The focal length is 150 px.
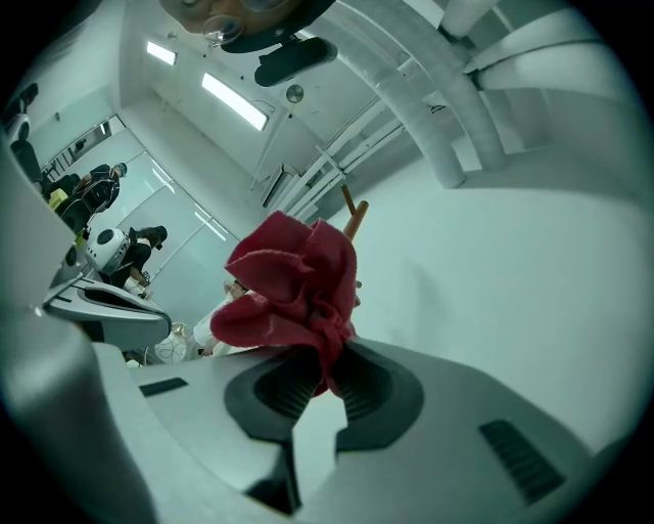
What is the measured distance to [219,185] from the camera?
210.1 cm

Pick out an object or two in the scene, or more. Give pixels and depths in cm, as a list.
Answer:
- cloth (297, 281): 9.6 cm

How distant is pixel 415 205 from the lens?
0.636 m

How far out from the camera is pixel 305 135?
1.598 meters

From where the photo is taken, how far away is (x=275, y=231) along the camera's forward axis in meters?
0.093

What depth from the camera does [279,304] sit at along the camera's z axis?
89 millimetres

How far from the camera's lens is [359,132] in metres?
1.058

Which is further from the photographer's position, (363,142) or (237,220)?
(237,220)

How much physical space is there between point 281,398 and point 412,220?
0.681 m

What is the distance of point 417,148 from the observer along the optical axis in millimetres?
1154

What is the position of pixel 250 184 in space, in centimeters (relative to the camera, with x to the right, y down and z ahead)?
(-136.4, -134.5, 242.6)

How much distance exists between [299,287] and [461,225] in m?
0.523

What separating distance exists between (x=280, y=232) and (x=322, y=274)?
1.47 inches

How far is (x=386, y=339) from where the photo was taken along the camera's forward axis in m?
0.344

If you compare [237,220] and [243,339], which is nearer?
[243,339]

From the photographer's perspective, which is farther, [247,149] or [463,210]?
[247,149]

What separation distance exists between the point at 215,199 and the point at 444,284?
9.568 ft

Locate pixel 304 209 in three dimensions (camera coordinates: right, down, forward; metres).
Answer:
(-0.292, -0.633, 1.849)
